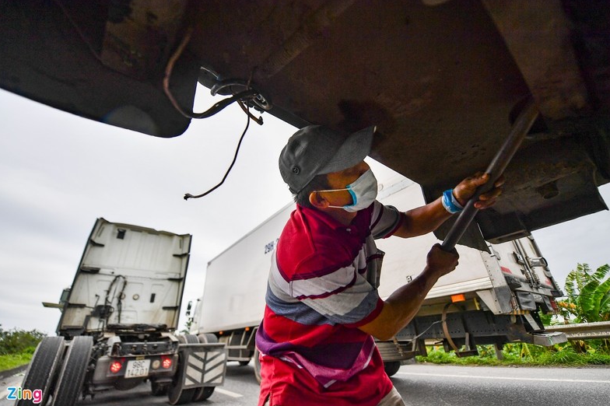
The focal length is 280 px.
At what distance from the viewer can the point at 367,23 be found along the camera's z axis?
0.94 m

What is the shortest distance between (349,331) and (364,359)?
15cm

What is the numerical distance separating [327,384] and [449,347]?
404cm

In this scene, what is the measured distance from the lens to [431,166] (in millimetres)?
1649

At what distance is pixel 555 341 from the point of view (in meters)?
3.53

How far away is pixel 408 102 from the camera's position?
3.97ft

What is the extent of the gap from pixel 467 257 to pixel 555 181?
2484mm

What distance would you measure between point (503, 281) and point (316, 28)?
152 inches

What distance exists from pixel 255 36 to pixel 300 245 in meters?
0.82

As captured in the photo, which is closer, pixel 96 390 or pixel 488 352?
pixel 96 390

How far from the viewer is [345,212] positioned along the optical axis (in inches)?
61.3

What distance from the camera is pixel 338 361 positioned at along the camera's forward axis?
118cm

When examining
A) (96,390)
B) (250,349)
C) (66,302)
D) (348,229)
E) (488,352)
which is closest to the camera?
(348,229)

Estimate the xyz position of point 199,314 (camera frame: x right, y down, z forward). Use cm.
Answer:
(-450, 479, 1218)

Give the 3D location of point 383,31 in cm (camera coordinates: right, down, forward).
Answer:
(27, -58, 96)

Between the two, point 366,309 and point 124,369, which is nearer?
point 366,309

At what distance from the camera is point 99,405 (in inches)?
193

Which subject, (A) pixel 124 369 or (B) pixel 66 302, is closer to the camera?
(A) pixel 124 369

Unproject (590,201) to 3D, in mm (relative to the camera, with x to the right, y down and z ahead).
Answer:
(1638, -11, 1610)

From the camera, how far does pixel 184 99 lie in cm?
94

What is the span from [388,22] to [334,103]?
13.6 inches

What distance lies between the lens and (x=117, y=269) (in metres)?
6.12

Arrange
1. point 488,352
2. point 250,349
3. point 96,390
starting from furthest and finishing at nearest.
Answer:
point 488,352
point 250,349
point 96,390
